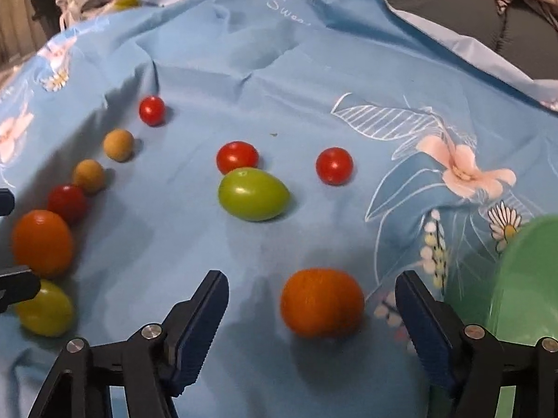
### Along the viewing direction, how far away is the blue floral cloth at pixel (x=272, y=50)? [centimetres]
approx. 29.4cm

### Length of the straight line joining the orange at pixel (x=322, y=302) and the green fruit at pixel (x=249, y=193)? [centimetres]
approx. 7.9cm

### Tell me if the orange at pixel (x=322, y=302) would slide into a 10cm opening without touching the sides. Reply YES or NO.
YES

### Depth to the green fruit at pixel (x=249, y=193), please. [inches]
approx. 6.6in

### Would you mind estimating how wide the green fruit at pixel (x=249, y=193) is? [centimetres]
approx. 4.4cm

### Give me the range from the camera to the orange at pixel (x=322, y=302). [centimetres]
approx. 12.3cm

